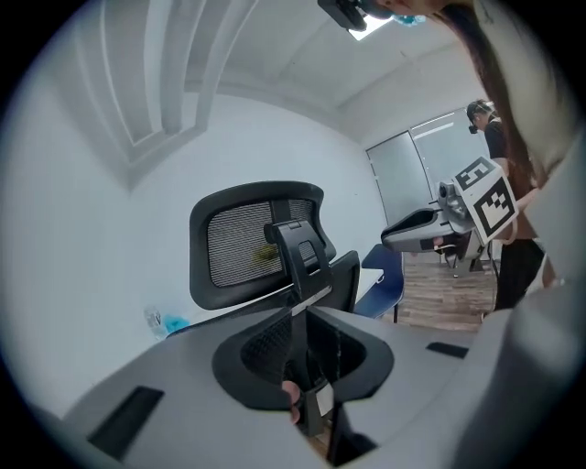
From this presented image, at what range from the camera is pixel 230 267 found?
209mm

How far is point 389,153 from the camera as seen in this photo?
2.070 meters

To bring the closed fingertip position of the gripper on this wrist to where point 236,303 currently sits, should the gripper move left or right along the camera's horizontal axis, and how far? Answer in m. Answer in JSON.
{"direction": "left", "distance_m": 0.103}

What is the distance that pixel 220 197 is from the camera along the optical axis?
173 millimetres

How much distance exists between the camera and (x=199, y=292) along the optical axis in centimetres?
18.6

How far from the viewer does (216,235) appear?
0.195 m

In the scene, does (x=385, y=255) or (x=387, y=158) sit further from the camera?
(x=387, y=158)

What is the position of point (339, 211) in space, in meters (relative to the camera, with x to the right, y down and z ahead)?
(0.537, -0.282, 1.586)

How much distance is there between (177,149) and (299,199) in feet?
3.311

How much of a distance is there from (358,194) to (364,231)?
1.820 feet

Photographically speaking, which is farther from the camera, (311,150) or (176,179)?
(311,150)

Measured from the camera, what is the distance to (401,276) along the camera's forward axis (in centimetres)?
86.1

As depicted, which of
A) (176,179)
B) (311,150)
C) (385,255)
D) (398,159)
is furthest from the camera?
(398,159)

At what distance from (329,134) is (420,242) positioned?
2206 millimetres

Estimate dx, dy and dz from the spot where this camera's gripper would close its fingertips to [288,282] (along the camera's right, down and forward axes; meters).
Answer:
(-0.018, 0.036, 0.139)

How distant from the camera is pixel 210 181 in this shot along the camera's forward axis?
810 mm

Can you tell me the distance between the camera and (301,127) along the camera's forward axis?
1.417 meters

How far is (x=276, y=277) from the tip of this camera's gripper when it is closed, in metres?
0.141

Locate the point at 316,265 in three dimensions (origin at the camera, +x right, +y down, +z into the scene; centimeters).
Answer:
(3.5, 4.8, 21.5)

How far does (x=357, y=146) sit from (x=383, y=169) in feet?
2.174

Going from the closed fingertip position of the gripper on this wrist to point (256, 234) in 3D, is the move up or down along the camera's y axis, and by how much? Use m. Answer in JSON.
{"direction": "up", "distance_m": 0.053}

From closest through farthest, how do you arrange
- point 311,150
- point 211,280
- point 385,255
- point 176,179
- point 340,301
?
point 211,280 < point 340,301 < point 176,179 < point 385,255 < point 311,150

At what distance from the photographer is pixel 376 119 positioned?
1.826 m

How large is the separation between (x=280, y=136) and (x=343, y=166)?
103.2 centimetres

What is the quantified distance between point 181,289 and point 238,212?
819 millimetres

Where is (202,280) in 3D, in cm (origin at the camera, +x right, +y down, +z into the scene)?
(-14.4, 7.3, 18.9)
